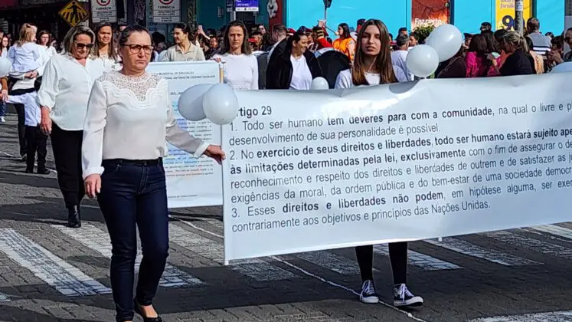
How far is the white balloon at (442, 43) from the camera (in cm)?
765.2
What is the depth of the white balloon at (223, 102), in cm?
665.6
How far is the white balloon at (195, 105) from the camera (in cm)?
689.1
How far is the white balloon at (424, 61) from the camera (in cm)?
735.9
